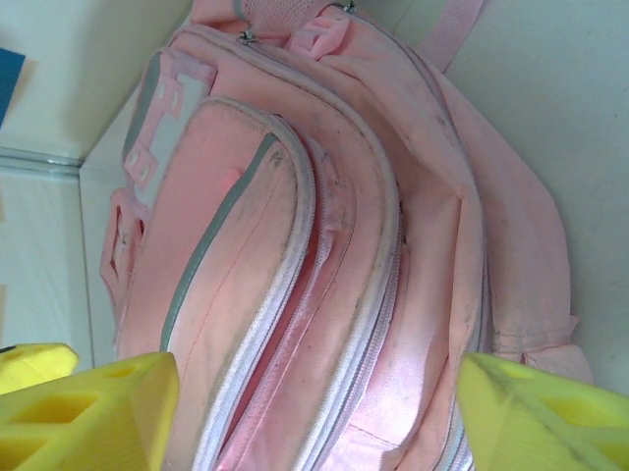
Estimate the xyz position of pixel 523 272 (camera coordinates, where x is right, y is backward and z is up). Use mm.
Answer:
(91, -165, -16)

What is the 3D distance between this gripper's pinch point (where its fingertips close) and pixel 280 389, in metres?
0.08

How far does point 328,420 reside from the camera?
0.16m

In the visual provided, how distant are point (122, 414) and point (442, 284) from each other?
125 mm

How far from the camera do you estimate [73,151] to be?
74.3 centimetres

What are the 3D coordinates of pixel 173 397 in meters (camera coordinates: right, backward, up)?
(-0.034, -0.094, -0.040)

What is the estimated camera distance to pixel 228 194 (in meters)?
0.19

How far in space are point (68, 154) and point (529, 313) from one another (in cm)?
84.1

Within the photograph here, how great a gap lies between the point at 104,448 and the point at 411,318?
0.12 meters

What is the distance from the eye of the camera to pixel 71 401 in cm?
7.2

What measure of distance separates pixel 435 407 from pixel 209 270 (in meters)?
0.12

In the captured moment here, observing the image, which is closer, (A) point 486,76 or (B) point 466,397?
(B) point 466,397

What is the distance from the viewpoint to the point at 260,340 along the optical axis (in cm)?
16.0

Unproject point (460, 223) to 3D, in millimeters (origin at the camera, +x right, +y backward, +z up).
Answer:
(59, -154, 5)

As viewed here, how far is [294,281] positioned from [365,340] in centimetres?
3.8

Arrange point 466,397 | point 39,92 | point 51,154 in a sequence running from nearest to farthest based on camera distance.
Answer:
point 466,397
point 39,92
point 51,154

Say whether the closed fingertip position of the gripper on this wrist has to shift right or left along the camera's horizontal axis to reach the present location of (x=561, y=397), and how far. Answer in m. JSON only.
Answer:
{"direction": "right", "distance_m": 0.045}

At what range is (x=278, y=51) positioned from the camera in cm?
23.1

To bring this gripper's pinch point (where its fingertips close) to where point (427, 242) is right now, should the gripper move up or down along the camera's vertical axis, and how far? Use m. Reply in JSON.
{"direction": "up", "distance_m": 0.031}

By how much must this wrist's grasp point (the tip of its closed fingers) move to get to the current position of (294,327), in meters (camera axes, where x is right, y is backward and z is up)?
(-0.009, -0.070, -0.005)

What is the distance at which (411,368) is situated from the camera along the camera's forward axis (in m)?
0.17

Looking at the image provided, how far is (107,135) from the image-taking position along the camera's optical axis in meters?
0.68

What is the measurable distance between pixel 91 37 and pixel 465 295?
0.59 metres

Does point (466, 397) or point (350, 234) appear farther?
point (350, 234)

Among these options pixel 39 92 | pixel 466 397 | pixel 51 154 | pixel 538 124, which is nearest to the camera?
pixel 466 397

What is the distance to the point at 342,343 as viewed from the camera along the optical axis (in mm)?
159

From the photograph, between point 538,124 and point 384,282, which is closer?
point 384,282
